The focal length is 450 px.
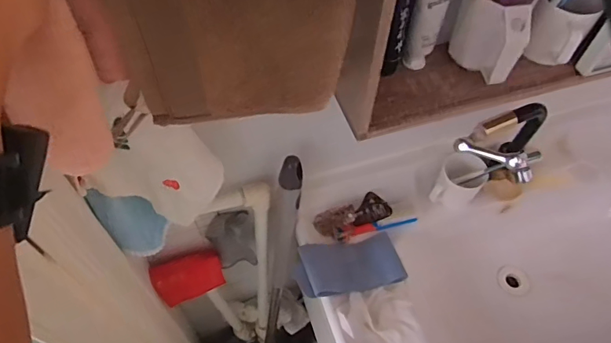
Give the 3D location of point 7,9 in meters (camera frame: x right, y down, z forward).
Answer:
(-0.135, -0.073, 0.203)

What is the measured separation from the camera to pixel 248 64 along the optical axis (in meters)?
0.341

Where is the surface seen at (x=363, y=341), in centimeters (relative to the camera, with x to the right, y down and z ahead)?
(8.9, 26.4, 68.7)

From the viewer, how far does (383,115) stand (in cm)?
55.6

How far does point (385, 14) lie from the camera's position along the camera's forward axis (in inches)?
15.93

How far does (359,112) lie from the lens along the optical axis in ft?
1.735

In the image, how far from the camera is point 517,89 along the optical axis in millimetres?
604

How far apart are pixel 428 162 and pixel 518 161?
0.201 metres

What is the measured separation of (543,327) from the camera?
2.975 feet

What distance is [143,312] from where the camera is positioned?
27.07 inches

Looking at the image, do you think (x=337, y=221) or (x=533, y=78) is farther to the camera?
(x=337, y=221)

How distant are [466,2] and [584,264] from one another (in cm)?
56.1

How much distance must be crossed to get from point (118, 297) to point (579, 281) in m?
0.800

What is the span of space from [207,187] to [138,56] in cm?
29.8

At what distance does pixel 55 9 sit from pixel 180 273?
641 millimetres

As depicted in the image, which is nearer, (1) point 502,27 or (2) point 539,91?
(1) point 502,27

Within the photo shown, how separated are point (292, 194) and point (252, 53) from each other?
402mm

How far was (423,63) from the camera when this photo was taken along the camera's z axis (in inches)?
23.79

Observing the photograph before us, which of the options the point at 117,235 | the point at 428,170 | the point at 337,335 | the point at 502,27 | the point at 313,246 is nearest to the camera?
the point at 502,27

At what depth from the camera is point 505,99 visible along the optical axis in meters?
0.592

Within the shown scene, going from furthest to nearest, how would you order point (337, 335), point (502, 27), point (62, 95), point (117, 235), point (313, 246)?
point (313, 246), point (337, 335), point (117, 235), point (502, 27), point (62, 95)

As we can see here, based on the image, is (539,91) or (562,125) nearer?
(539,91)

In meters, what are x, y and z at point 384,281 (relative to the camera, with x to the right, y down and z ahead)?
(0.132, 0.187, 0.761)
